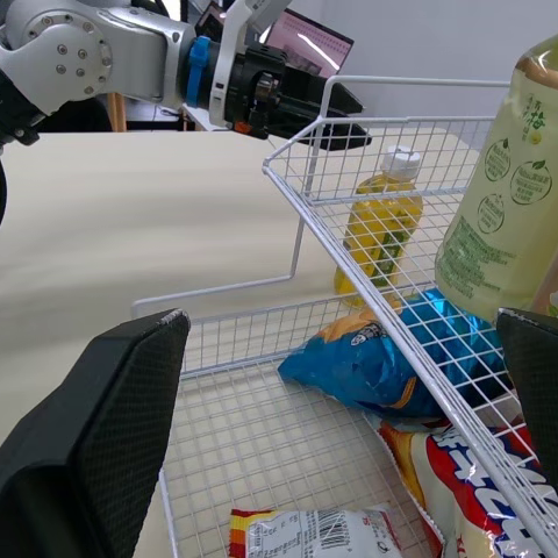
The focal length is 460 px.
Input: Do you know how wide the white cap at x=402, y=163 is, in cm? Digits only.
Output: 3.0
